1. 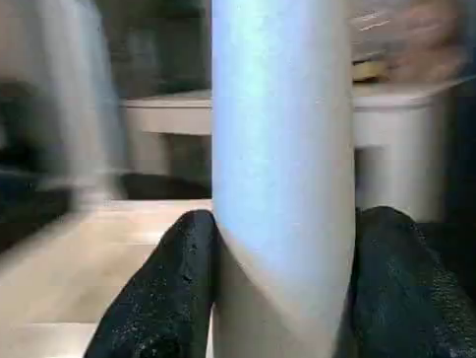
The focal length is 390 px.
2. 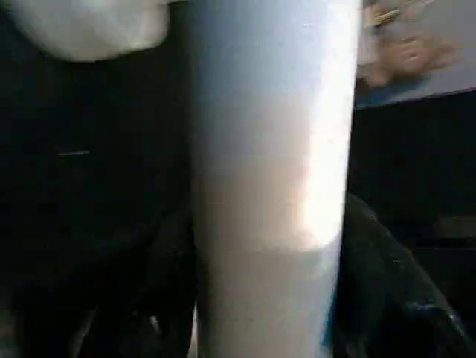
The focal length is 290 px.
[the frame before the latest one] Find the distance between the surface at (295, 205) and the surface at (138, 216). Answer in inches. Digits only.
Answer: 22.8
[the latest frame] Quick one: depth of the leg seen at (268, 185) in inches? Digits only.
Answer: 2.6
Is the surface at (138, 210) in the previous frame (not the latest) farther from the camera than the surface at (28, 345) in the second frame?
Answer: Yes.
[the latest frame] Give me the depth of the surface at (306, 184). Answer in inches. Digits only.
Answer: 2.6
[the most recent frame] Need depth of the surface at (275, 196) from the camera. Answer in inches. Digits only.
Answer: 2.6
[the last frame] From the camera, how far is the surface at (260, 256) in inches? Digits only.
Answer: 2.8
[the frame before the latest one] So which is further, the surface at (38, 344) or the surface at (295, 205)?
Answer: surface at (38, 344)
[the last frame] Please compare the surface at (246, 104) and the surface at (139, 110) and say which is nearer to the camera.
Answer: surface at (246, 104)
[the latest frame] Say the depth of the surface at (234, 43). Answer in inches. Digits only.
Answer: 2.4
